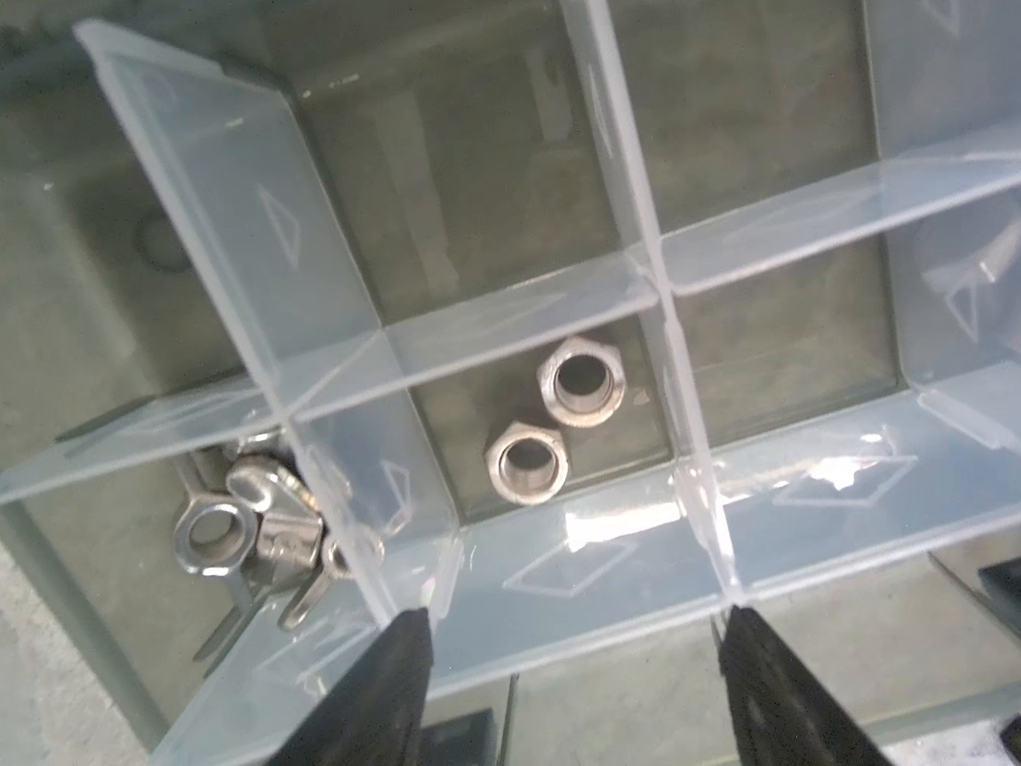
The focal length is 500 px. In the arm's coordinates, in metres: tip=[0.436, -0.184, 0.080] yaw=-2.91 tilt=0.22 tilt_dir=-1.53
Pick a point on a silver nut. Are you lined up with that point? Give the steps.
Silver nut: at (581, 375)
Spot straight below the gripper: (565, 466)
Gap right in the image ≈ 0.004 m
Gap up in the image ≈ 0.028 m
Image right, in the arm's axes = (cos(yaw), sin(yaw)) = (cos(-2.91), sin(-2.91)) = (-0.973, -0.230)
Image up, in the arm's axes = (-sin(yaw), cos(yaw)) = (0.230, -0.973)
Move = gap right × image right + gap up × image up = 0.004 × (-0.973, -0.230) + 0.028 × (0.230, -0.973) = (0.003, -0.028) m
Goal = tip + move = (0.436, -0.184) + (0.003, -0.028) = (0.439, -0.212) m
Distance to move = √(0.003² + (-0.028)²) = 0.028 m
Lined up (within 0.02 m)? 0.028 ≥ 0.02, so no
